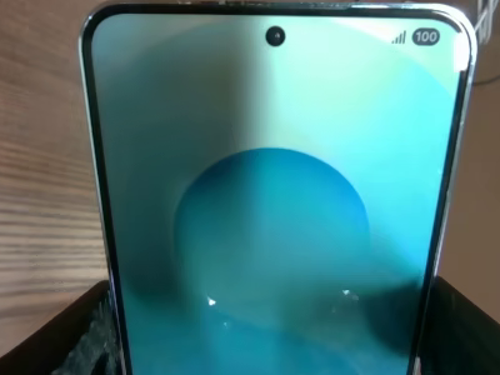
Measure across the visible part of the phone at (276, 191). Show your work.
Real size: about 7.3 cm
Edges: (98, 191), (449, 191)
Size in the image = 449 - 98 = 351 px
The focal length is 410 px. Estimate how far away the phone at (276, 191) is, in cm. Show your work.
Depth = focal length * real size / size in the image = 410 * 7.3 / 351 = 8.5 cm
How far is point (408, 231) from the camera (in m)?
0.09
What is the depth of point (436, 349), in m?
0.08
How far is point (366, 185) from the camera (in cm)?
8.3
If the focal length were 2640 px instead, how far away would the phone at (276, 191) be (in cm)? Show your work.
Depth = focal length * real size / size in the image = 2640 * 7.3 / 351 = 54.9 cm
